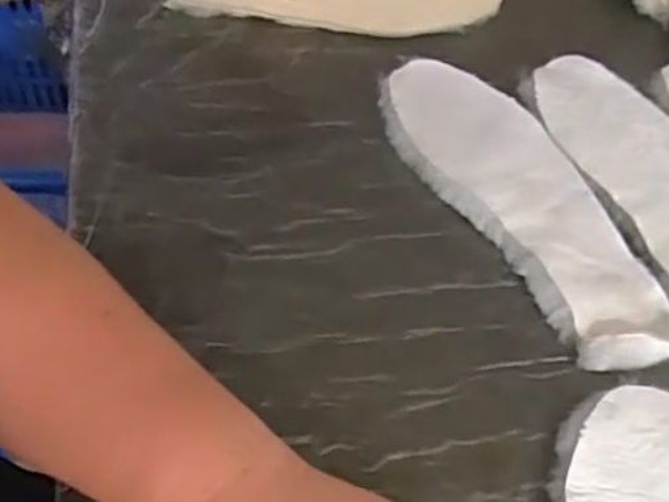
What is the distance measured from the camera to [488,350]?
0.480 meters

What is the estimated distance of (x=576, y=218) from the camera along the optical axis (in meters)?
0.527

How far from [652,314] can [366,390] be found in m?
0.178

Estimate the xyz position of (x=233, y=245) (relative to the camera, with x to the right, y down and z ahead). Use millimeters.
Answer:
(-63, -4, 513)

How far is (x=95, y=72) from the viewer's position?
602 millimetres

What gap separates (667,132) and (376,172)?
0.706ft

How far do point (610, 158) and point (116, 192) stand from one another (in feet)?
1.105

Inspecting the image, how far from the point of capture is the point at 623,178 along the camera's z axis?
1.808ft

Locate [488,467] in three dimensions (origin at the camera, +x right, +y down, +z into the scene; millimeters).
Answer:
(81, 114, 429)

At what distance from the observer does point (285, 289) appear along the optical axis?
0.493m

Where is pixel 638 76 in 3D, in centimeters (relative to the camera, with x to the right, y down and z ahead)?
(24.0, -13.8, 64.0)

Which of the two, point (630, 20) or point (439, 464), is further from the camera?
point (630, 20)

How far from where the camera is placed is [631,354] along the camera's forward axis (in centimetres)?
45.7

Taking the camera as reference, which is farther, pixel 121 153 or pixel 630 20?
pixel 630 20

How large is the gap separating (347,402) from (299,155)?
19.0 centimetres

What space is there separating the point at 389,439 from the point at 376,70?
0.309m

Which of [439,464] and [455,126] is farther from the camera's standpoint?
[455,126]

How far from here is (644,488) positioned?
408 millimetres

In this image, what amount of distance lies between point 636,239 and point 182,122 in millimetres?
320

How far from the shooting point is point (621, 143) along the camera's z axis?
57.4 cm

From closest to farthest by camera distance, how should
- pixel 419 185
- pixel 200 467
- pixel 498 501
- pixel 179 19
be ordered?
pixel 200 467, pixel 498 501, pixel 419 185, pixel 179 19

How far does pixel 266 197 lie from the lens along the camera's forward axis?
1.776 ft

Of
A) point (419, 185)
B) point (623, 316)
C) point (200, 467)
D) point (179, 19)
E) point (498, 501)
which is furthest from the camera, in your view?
point (179, 19)
